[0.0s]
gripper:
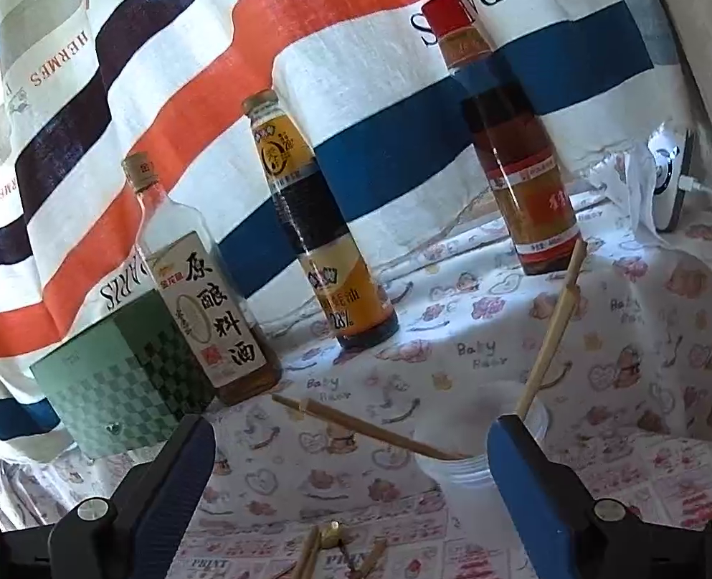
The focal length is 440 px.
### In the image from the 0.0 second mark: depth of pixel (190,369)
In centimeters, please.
~43.2 cm

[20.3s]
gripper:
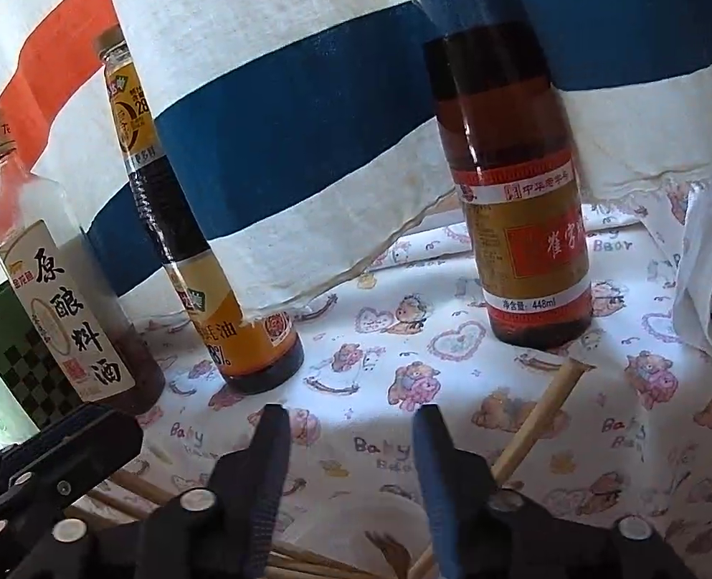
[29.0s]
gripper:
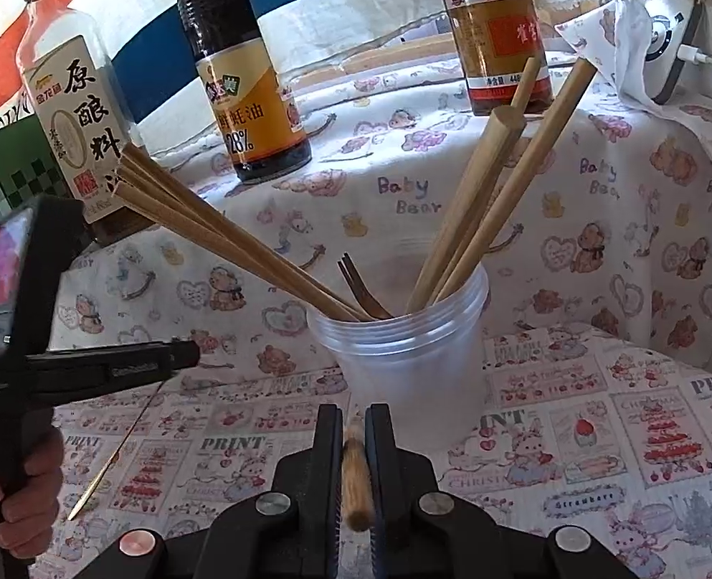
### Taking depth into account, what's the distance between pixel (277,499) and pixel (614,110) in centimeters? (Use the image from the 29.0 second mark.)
~30.7 cm

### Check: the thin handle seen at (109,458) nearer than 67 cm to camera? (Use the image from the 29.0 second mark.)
Yes

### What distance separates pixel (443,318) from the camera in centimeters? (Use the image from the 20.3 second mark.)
~28.0 cm

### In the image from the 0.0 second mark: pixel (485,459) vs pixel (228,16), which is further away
Pixel (228,16)

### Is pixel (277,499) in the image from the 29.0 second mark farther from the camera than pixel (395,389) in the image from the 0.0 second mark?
No

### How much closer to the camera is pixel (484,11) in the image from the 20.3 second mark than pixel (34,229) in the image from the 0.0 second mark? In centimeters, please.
24.3 cm

